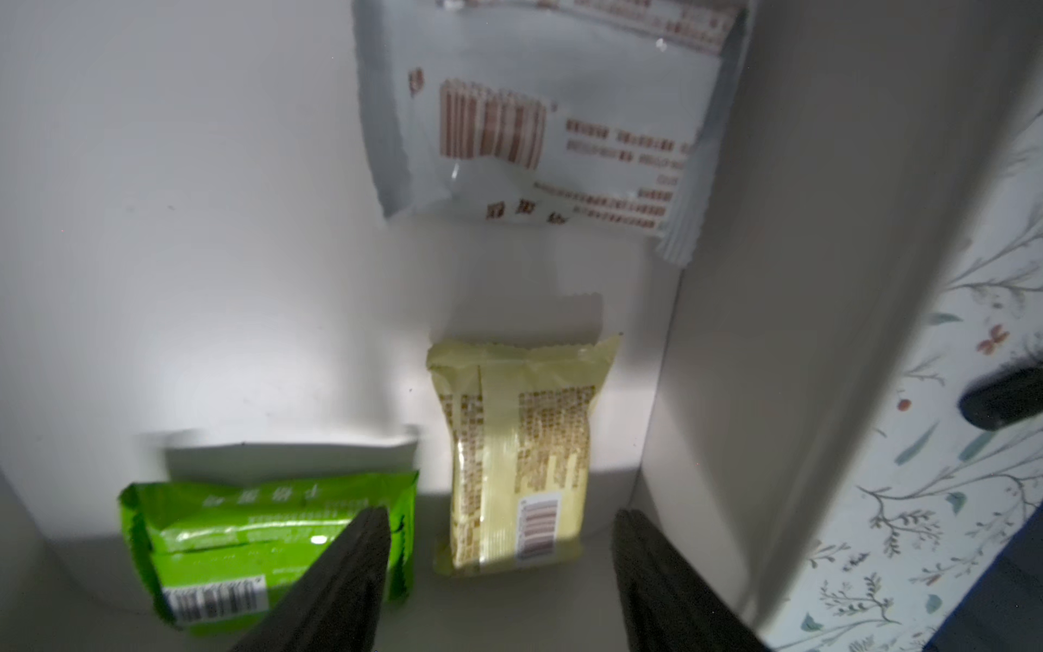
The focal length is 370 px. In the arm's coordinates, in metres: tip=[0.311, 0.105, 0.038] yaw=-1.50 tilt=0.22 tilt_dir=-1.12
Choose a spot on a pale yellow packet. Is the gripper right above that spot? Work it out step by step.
Pale yellow packet: pixel (519, 440)
Where the gripper would land: (498, 484)
Error right in the picture ≈ 0.006 m
Error up in the picture ≈ 0.014 m
Picture right, in the arm's axes = (cos(yaw), sin(yaw)) = (cos(-1.50), sin(-1.50)) = (0.071, -0.997)
Picture up, in the arm's axes = (-sin(yaw), cos(yaw)) = (0.997, 0.071)
Move = error right × picture right + error up × picture up = 0.006 × (0.071, -0.997) + 0.014 × (0.997, 0.071) = (0.014, -0.005) m
New position = tip + move = (0.311, 0.105) + (0.014, -0.005) = (0.325, 0.100) m
Distance to move = √(0.014² + (-0.005)²) = 0.015 m
Lined up (within 0.02 m)? 0.015 < 0.02, so yes
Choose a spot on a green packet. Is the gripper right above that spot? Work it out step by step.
Green packet: pixel (254, 525)
Where the gripper would land: (498, 484)
Error right in the picture ≈ -0.066 m
Error up in the picture ≈ -0.001 m
Picture right, in the arm's axes = (cos(yaw), sin(yaw)) = (cos(-1.50), sin(-1.50)) = (0.071, -0.997)
Picture up, in the arm's axes = (-sin(yaw), cos(yaw)) = (0.997, 0.071)
Move = error right × picture right + error up × picture up = -0.066 × (0.071, -0.997) + (-0.001) × (0.997, 0.071) = (-0.006, 0.066) m
New position = tip + move = (0.311, 0.105) + (-0.006, 0.066) = (0.305, 0.171) m
Distance to move = √((-0.006)² + 0.066²) = 0.066 m
Lined up (within 0.02 m)? 0.066 ≥ 0.02, so no
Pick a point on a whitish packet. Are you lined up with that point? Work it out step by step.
Whitish packet: pixel (536, 129)
Where the gripper would land: (498, 484)
Error right in the picture ≈ 0.007 m
Error up in the picture ≈ 0.089 m
Picture right, in the arm's axes = (cos(yaw), sin(yaw)) = (cos(-1.50), sin(-1.50)) = (0.071, -0.997)
Picture up, in the arm's axes = (-sin(yaw), cos(yaw)) = (0.997, 0.071)
Move = error right × picture right + error up × picture up = 0.007 × (0.071, -0.997) + 0.089 × (0.997, 0.071) = (0.089, -0.001) m
New position = tip + move = (0.311, 0.105) + (0.089, -0.001) = (0.400, 0.104) m
Distance to move = √(0.089² + (-0.001)²) = 0.089 m
Lined up (within 0.02 m)? 0.089 ≥ 0.02, so no
